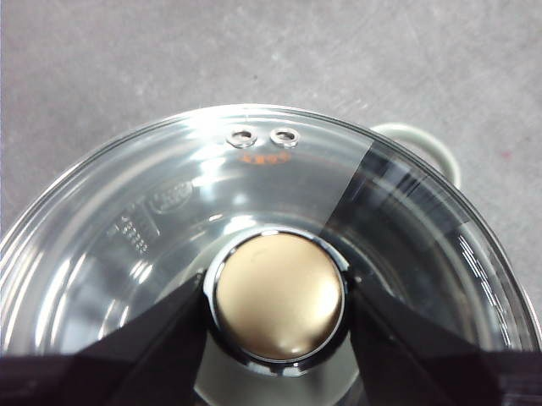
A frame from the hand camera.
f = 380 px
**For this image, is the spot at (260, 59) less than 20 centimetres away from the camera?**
No

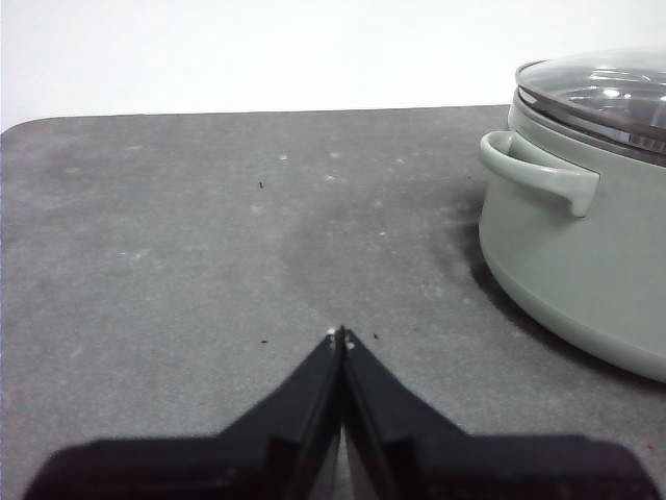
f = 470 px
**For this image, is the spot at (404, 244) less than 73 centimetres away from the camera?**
Yes

